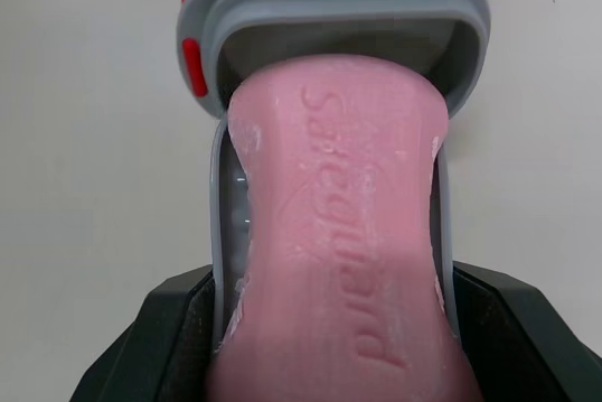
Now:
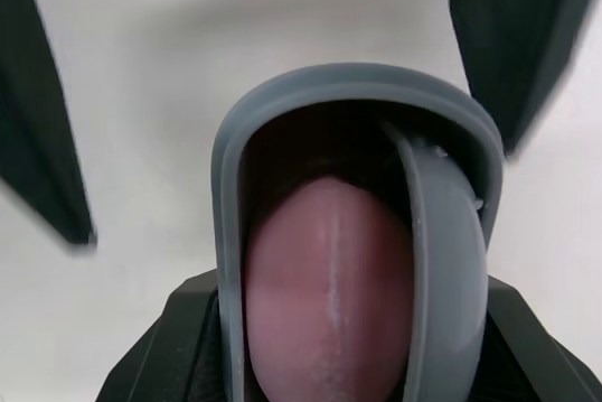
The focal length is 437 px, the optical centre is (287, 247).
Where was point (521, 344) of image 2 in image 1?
on the gripper
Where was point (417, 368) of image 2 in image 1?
moved
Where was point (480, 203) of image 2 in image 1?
on the gripper
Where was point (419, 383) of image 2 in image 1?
moved
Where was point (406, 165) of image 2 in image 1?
moved
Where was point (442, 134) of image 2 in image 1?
moved
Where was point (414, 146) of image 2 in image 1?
moved
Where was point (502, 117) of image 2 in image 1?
moved
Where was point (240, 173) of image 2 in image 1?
on the gripper
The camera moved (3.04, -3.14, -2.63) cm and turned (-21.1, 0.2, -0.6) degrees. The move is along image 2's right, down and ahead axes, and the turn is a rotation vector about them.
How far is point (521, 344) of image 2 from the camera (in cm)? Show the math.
Match in image 1: it moves with the camera, so can't triangulate
Depth by eye ≈ 6.2 cm
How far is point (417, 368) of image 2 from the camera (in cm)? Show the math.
Match in image 1: it moved, so can't triangulate
Depth by eye ≈ 5.5 cm
